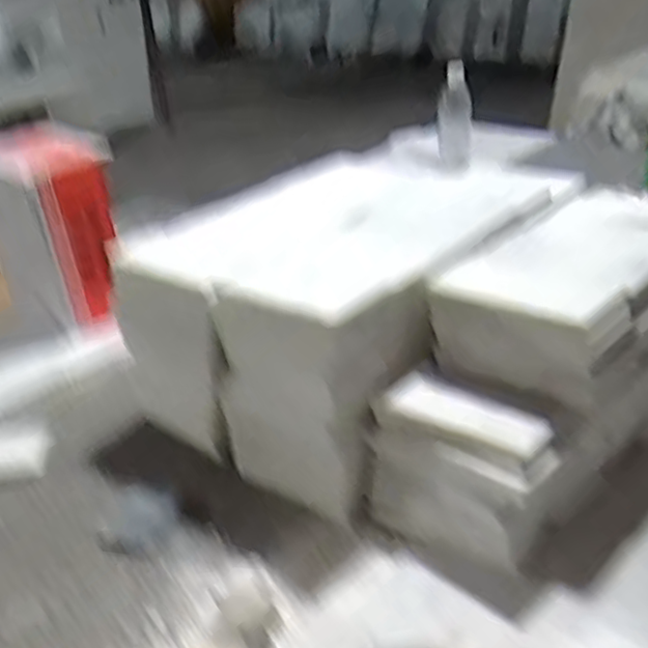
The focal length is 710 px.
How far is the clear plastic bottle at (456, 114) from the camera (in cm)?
146.8
